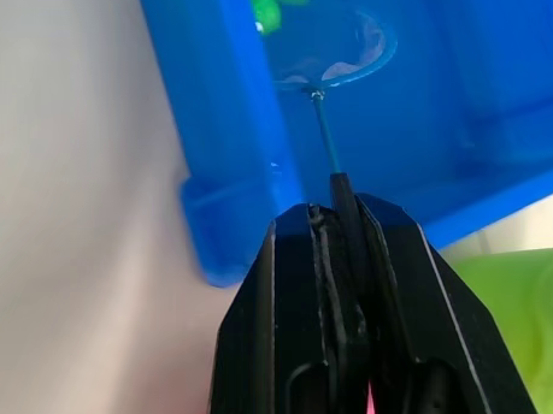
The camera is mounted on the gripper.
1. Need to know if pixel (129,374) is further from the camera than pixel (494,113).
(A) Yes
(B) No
B
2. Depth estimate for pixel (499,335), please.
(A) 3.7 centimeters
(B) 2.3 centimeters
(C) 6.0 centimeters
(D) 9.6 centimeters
C
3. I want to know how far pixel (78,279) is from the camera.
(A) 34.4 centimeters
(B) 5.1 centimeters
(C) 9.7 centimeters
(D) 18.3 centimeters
D
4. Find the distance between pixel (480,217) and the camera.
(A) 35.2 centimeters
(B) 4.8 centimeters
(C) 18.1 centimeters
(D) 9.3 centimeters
C
